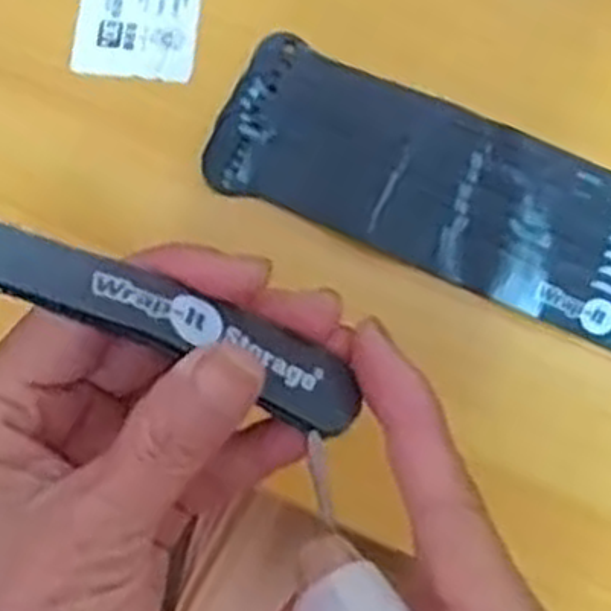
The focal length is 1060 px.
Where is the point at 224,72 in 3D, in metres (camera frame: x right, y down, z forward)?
(-0.033, -0.094, 0.419)

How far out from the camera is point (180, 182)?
15.96 inches

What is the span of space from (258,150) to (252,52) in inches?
1.70

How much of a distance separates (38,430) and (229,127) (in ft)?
0.64

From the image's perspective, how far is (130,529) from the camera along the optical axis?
224 mm

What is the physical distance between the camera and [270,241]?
40.1 centimetres

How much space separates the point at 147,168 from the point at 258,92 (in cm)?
5.3

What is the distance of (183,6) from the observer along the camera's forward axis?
0.43m

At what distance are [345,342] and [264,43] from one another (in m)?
0.20

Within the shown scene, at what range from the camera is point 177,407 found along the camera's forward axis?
0.22 metres

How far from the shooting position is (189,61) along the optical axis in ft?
1.39

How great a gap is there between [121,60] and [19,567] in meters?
0.25

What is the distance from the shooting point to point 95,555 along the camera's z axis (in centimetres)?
22.2

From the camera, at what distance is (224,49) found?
42.1 centimetres

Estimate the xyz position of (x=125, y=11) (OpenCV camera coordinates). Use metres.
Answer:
(-0.074, -0.122, 0.426)

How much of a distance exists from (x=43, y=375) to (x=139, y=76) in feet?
0.70

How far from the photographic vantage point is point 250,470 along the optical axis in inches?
9.92

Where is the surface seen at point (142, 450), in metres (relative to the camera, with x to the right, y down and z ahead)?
(-0.034, 0.030, 0.223)
